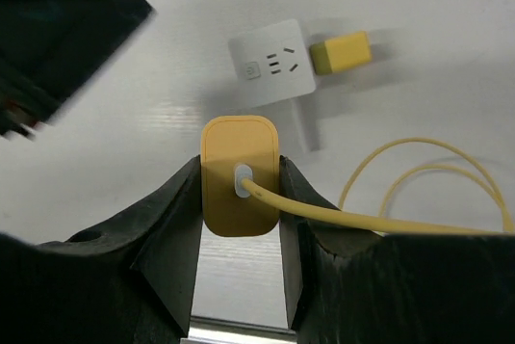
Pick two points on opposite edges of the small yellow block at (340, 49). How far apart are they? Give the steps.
True size ≈ 2.7 cm
Opposite edges: (336, 36), (346, 70)
Apparent size = √((346 − 336)² + (70 − 36)²) = 35 px
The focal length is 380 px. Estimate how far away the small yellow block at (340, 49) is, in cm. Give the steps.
Depth = focal length × true size / apparent size = 380 × 2.7 / 35 = 29.3 cm
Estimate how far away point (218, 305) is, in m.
0.36
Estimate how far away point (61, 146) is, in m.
0.44
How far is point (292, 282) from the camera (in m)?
0.10
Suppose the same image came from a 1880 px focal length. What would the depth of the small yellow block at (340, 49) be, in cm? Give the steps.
Depth = focal length × true size / apparent size = 1880 × 2.7 / 35 = 145.0 cm
